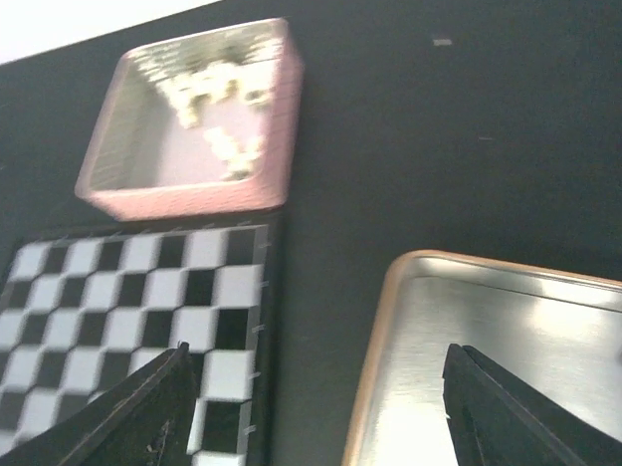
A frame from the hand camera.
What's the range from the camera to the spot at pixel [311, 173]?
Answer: It's 33.1 cm away.
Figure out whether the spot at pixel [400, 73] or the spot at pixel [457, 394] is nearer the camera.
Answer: The spot at pixel [457, 394] sits closer.
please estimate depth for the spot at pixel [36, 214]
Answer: It's roughly 41.1 cm from the lens.
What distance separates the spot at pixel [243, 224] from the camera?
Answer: I'd say 31.1 cm.
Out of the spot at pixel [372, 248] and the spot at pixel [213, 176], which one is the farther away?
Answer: It would be the spot at pixel [213, 176].
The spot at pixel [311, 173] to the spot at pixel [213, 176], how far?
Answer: That's roughly 9.4 cm.
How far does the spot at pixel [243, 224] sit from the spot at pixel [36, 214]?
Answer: roughly 26.1 cm
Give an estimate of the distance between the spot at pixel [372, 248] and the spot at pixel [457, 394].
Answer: 20.5 cm
